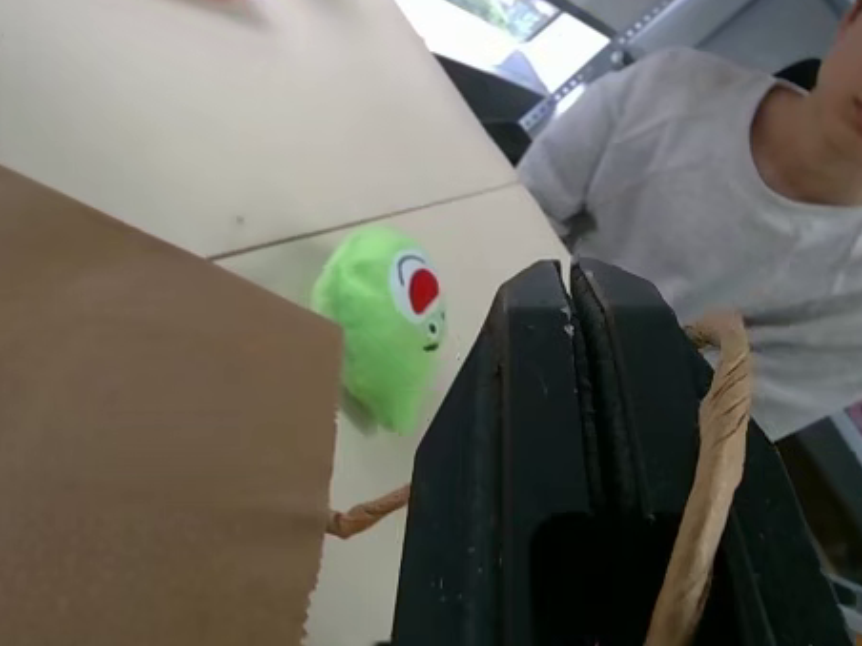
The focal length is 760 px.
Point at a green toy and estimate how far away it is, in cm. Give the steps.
Location: (378, 286)
Endpoints: (352, 235), (420, 404)
Size in the image = sqrt((420 - 352)^2 + (404 - 235)^2) = 182 px
True size: about 8.8 cm
Depth = focal length * true size / size in the image = 760 * 8.8 / 182 = 36.7 cm
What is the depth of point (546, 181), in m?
0.883
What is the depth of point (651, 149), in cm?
81.5
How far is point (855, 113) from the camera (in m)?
0.673
